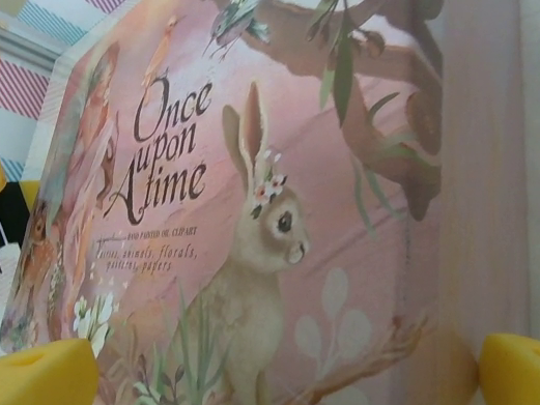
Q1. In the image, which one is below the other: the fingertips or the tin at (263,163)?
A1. the fingertips

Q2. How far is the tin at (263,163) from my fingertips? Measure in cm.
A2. 4.8

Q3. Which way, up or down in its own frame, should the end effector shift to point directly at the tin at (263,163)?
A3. up

